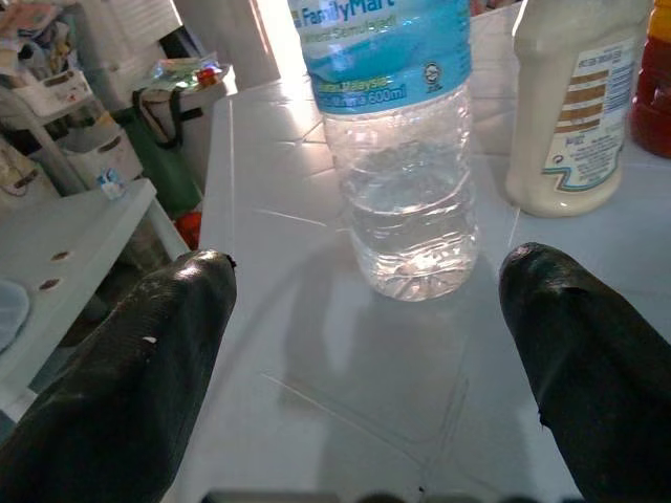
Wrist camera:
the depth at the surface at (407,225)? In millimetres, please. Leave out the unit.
177
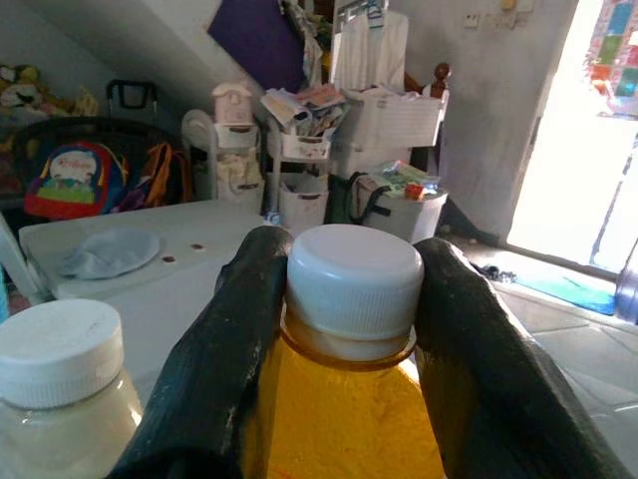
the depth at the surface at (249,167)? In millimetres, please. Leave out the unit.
1555
